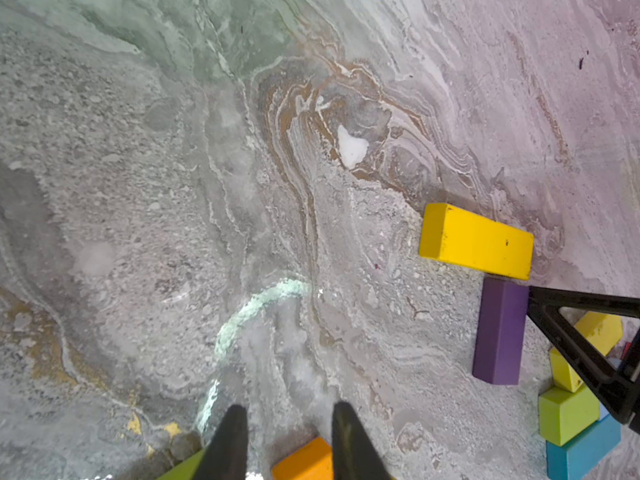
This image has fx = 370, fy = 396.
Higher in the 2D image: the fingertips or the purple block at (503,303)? The purple block at (503,303) is higher in the 2D image.
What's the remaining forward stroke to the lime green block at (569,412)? Estimated 4.7 inches.
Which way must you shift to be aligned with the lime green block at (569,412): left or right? right
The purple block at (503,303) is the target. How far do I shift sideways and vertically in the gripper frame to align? To line the gripper up with the purple block at (503,303) in its own frame, it should move 5.2 inches to the right and 2.6 inches down.
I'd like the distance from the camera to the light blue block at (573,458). Looks like 10.9 inches.
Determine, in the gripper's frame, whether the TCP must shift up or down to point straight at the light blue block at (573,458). In the gripper's own frame, the vertical direction toward the light blue block at (573,458) is down.
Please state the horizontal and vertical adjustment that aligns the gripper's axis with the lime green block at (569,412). It's 8.1 inches to the right and 6.3 inches down in the gripper's frame.
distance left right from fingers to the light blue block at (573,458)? Around 8.3 inches to the right.
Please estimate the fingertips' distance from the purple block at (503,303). Around 7.5 inches, I'd say.
